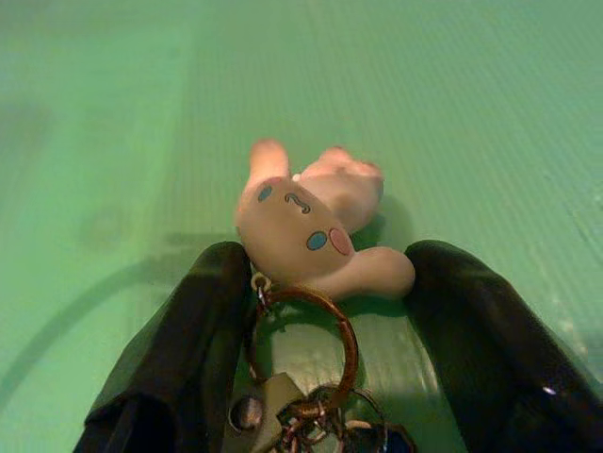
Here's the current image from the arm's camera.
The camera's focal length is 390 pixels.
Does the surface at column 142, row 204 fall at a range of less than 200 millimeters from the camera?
Yes

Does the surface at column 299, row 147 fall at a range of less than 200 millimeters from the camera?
Yes

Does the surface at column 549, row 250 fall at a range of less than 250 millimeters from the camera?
Yes

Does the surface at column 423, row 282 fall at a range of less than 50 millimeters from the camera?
No

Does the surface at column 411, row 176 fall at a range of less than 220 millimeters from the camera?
Yes

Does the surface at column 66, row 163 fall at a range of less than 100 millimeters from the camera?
No

